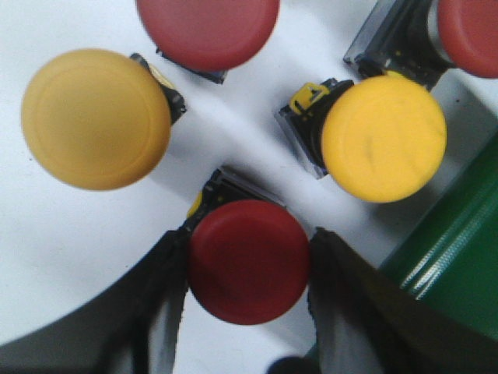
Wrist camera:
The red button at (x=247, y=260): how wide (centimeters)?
3.8
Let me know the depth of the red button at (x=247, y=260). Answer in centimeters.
11.9
